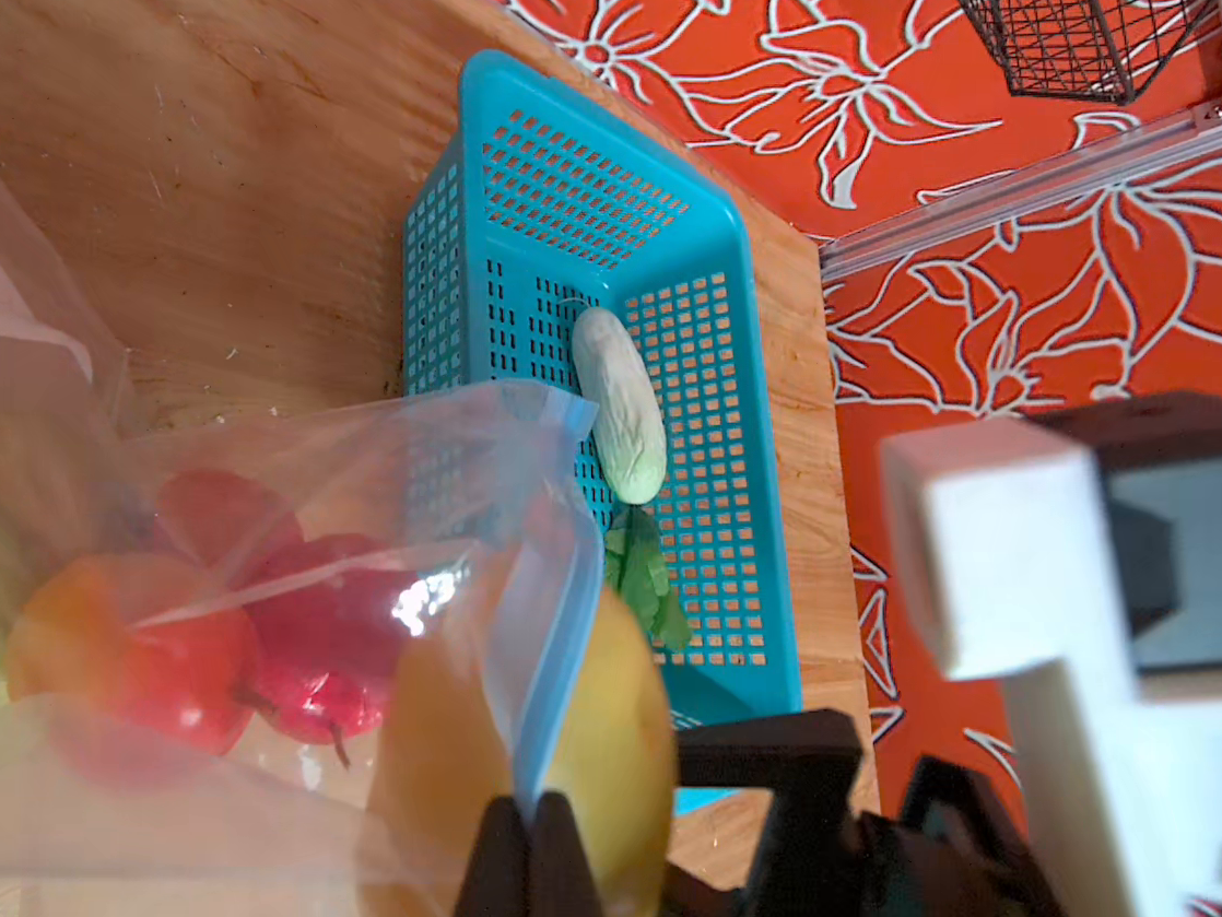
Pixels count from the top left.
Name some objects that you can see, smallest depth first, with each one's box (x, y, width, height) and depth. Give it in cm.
blue plastic basket: [404, 51, 397, 676]; 48.1 cm
white green vegetable: [572, 307, 95, 198]; 49.8 cm
green leafy vegetable: [604, 506, 89, 149]; 50.0 cm

